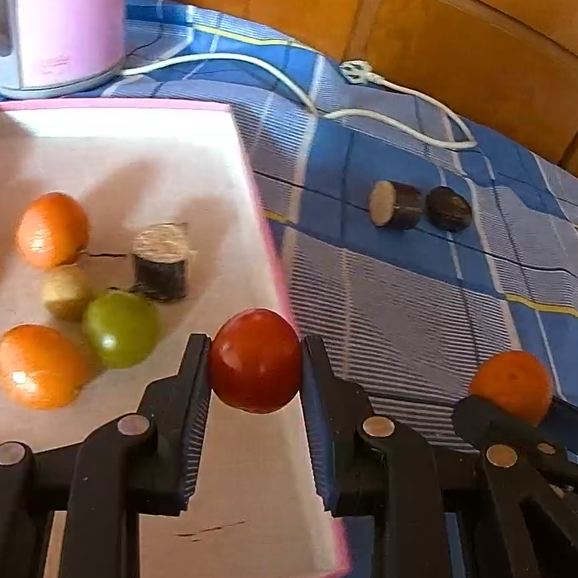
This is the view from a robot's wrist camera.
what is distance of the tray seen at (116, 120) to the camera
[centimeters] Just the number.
27.9

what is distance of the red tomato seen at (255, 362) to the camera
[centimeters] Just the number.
10.4

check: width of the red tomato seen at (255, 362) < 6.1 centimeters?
Yes.

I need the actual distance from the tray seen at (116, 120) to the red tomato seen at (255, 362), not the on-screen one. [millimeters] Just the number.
233

